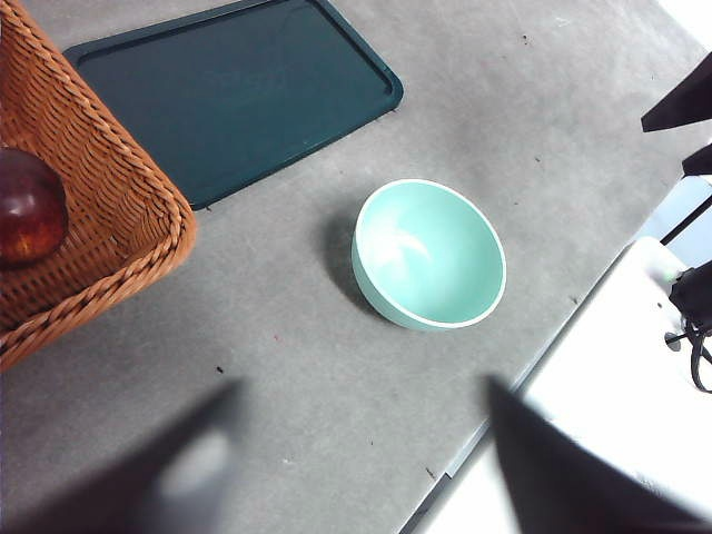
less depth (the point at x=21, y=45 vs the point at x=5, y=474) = The point at x=5, y=474
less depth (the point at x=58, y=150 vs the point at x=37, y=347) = The point at x=37, y=347
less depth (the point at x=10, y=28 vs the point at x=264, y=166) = The point at x=10, y=28
